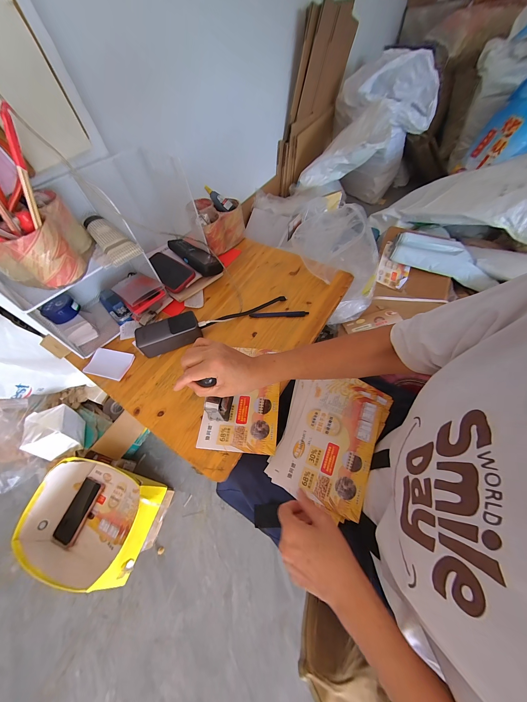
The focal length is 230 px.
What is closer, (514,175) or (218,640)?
(218,640)

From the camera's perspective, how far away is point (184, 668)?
2.015ft

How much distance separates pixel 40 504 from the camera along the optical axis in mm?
645

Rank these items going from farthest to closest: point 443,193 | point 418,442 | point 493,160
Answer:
point 493,160
point 443,193
point 418,442

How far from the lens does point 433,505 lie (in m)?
0.209

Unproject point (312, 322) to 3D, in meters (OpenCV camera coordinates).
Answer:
(0.111, -0.065, 0.535)

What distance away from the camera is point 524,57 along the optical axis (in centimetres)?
112.2

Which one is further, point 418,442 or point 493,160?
point 493,160

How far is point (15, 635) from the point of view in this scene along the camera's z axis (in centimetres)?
64.3

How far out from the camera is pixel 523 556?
0.149m

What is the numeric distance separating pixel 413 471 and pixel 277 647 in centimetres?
77.1

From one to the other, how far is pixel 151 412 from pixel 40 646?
2.640 ft

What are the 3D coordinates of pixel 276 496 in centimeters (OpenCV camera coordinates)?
(2.3, 24.4, 39.3)

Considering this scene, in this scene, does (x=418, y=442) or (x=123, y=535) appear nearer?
(x=418, y=442)

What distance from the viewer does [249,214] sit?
4.183 feet

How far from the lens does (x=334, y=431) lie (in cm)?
44.7

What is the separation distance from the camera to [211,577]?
27.59 inches

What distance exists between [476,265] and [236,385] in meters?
1.149

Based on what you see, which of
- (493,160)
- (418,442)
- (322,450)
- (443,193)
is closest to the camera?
(418,442)

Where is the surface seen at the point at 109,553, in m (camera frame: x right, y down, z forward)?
(-0.405, 0.532, 0.614)

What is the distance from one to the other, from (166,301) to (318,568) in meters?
0.574

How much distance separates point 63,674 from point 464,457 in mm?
1093

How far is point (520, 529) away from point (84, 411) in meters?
0.985
